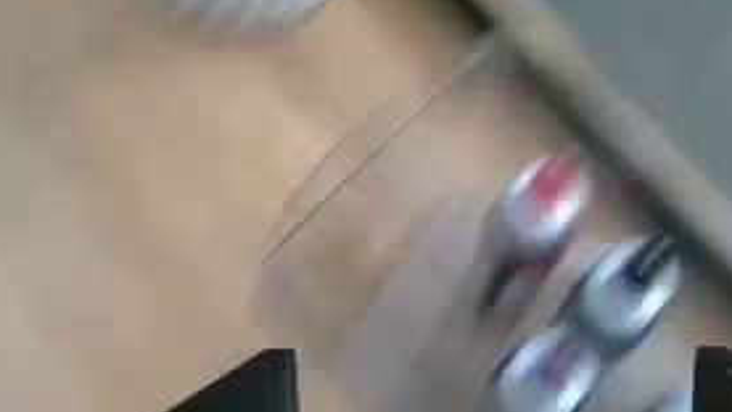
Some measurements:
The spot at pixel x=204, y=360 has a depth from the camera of fifteen inches.
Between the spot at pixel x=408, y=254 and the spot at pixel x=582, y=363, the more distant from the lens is the spot at pixel x=408, y=254.
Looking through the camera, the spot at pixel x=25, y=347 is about fifteen inches away.
